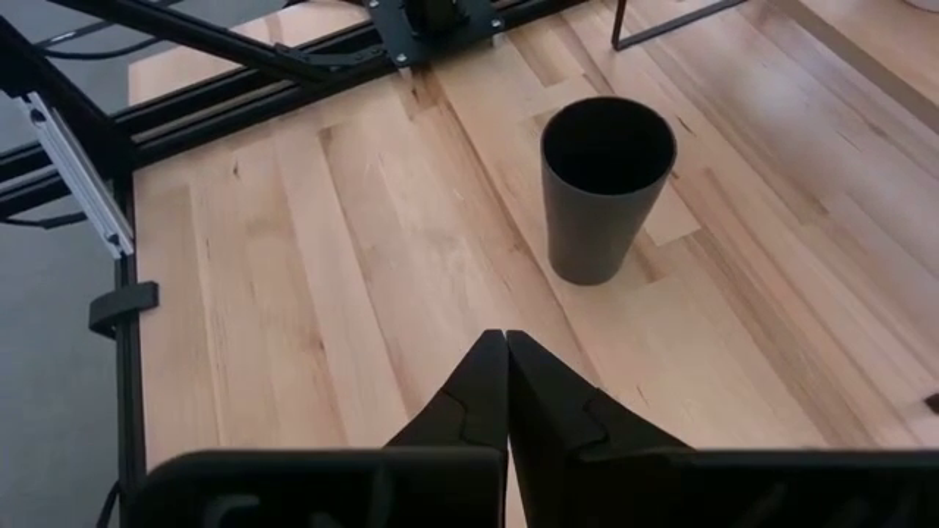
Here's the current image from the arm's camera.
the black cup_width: 3 inches
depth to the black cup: 12 inches
